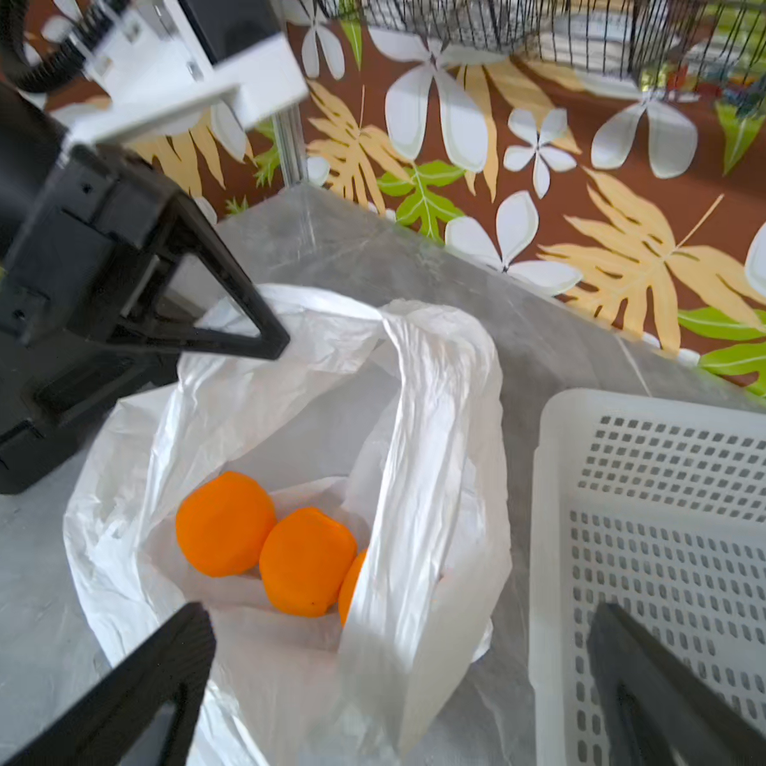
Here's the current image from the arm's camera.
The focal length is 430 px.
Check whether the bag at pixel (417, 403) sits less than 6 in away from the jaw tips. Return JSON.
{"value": true}

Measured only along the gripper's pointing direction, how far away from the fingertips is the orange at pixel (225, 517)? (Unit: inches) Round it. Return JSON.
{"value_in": 8}

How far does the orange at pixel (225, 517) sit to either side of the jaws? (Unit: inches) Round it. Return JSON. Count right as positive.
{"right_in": -6}

